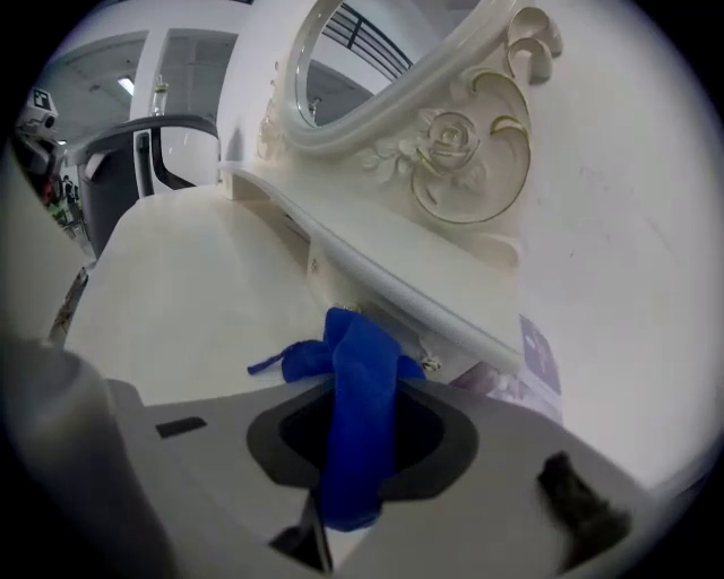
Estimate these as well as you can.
need distance the blue cloth @ x=360, y=374 to the spot at pixel x=415, y=207
Answer in meters. No need to be exact. Digits only.
0.19

distance from camera to the small knob @ x=430, y=365 (meters)? No need to be exact. Digits only.
0.11

what depth is the spot at pixel x=247, y=309 at
Answer in meters. No need to be exact. Digits only.
0.15

